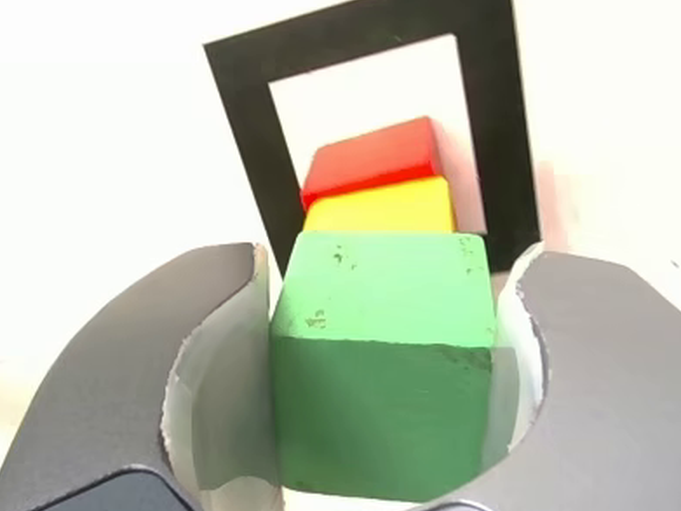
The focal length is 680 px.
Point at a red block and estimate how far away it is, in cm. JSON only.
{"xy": [401, 152], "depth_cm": 20.5}
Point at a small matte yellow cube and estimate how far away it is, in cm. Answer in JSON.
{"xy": [417, 204], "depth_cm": 18.5}
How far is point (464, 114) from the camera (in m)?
0.223
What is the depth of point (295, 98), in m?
0.230
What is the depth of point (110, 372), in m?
0.088
